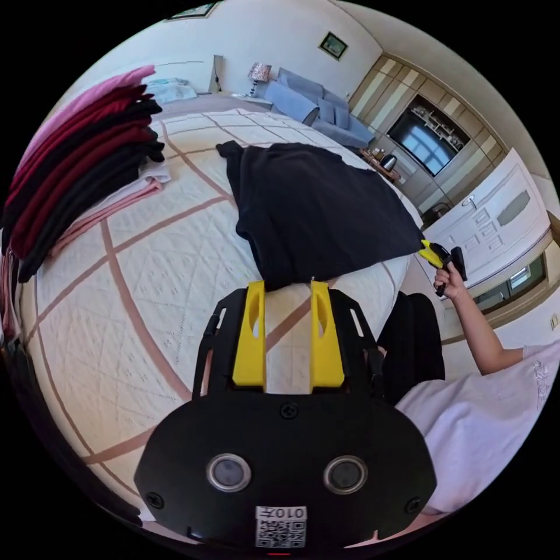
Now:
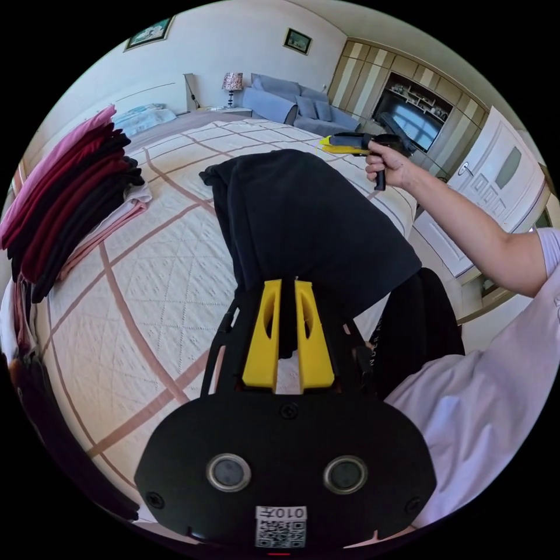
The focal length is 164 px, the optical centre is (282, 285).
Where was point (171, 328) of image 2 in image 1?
[193, 340]
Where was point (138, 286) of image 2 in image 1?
[151, 283]
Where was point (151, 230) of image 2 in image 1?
[168, 217]
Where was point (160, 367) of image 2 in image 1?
[179, 382]
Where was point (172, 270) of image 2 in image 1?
[195, 271]
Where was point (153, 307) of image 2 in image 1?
[171, 313]
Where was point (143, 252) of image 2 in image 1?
[158, 242]
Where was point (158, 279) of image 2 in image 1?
[177, 279]
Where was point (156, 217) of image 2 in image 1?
[173, 203]
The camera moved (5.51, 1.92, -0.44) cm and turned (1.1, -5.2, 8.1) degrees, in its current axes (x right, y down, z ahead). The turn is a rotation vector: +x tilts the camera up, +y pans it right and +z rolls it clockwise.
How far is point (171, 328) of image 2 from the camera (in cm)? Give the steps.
In image 1: (193, 340)
Lens distortion: too large to triangulate
Estimated depth ~ 14.8 cm
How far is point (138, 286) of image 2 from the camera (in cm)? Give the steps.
In image 1: (151, 283)
Lens distortion: too large to triangulate
Estimated depth ~ 15.8 cm
